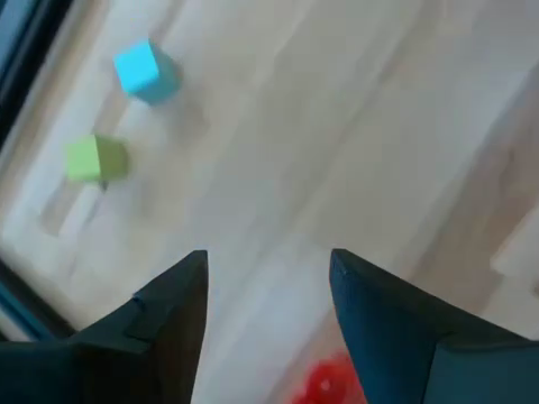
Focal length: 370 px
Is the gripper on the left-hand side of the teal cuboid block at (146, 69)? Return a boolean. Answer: false
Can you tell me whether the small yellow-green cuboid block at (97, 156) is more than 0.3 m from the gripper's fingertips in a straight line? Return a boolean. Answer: false
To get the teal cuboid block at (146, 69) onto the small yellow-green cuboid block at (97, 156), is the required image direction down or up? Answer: down
